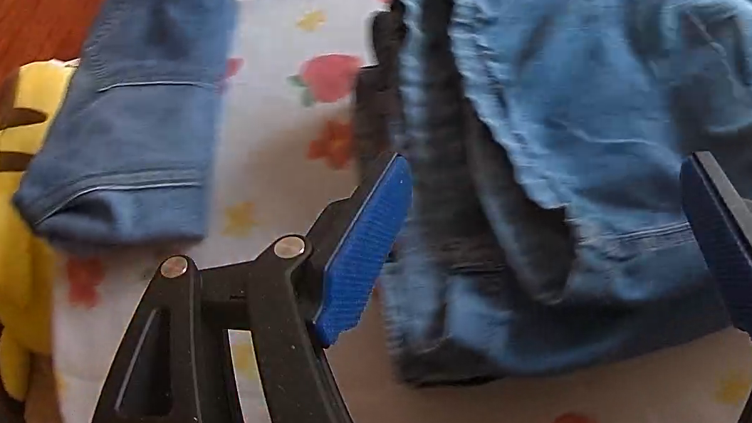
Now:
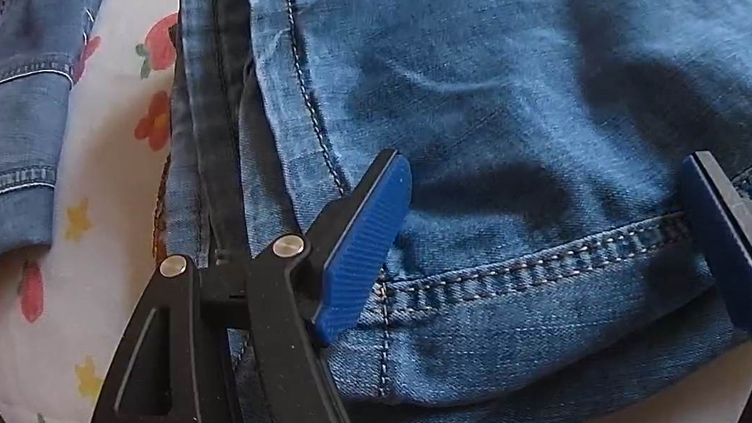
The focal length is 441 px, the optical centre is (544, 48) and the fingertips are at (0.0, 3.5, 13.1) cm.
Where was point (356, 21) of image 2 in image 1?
[537, 94]
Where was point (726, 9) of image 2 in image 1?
out of view
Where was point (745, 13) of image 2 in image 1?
out of view
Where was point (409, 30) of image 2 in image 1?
[575, 104]
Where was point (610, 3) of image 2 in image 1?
[696, 97]
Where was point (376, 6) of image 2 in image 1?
[550, 86]
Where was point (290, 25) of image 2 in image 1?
[494, 93]
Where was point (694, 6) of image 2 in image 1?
[747, 100]
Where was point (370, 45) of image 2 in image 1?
[550, 111]
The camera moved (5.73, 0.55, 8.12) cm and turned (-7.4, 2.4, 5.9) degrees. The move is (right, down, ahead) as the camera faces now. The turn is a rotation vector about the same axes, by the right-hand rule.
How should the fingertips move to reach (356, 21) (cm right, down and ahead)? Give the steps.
Same point in image 1: (537, 94)
Lens distortion: too large to triangulate
Depth by eye ≈ 14.3 cm
Right of the camera ≈ -6.5 cm
Down from the camera ≈ -0.9 cm
Offset = (right, down, depth) - fingertips = (-6.5, -0.9, 14.3) - (0.0, 3.5, 13.1) = (-6.5, -4.4, 1.2) cm
If I closed now, would that point be between the fingertips? no
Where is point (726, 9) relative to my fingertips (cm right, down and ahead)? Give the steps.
Same point in image 1: out of view, so can't triangulate
Depth by eye ≈ 14.8 cm
Right of the camera ≈ 6.5 cm
Down from the camera ≈ -1.4 cm
Offset = (right, down, depth) - fingertips = (6.5, -1.4, 14.8) - (0.0, 3.5, 13.1) = (6.5, -4.9, 1.7) cm
If I closed now, would that point be between the fingertips? no
